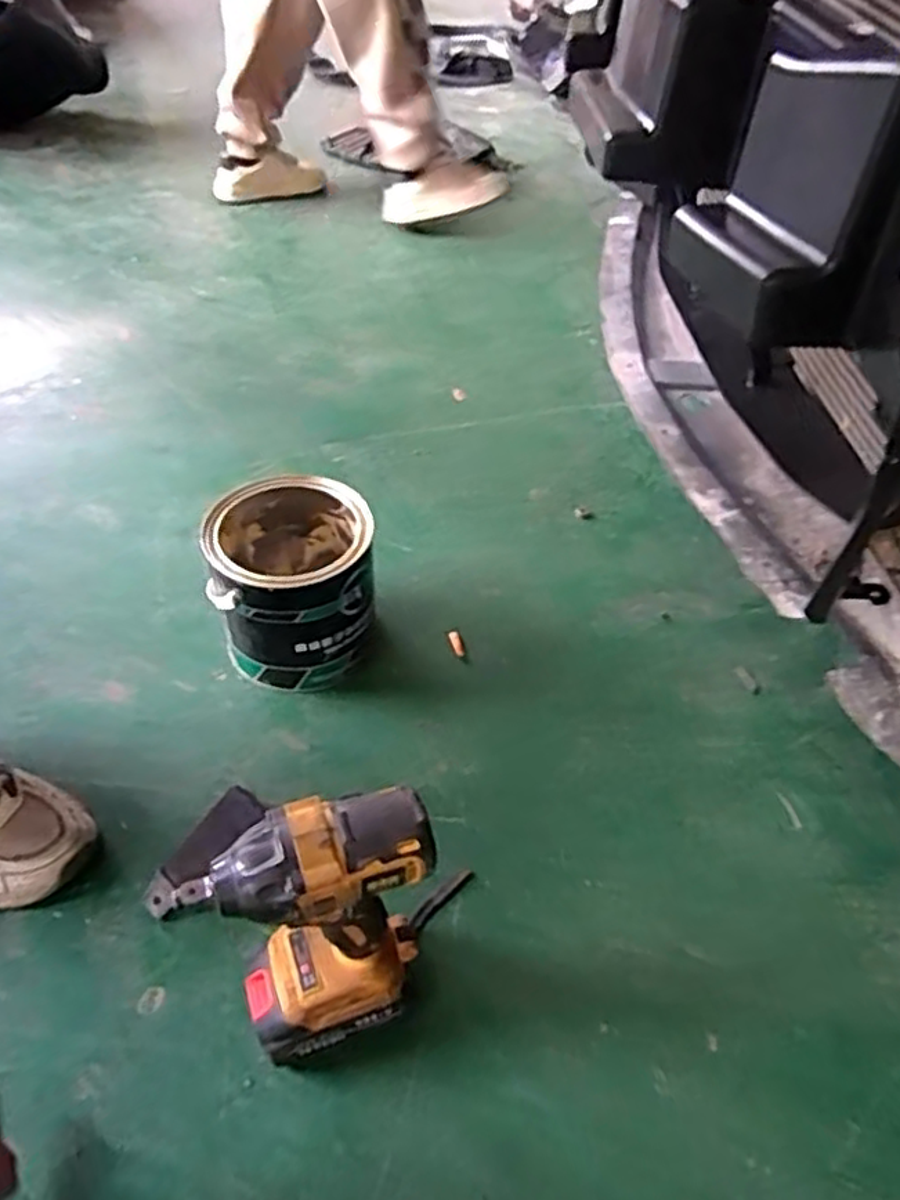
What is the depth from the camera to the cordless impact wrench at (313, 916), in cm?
55.1
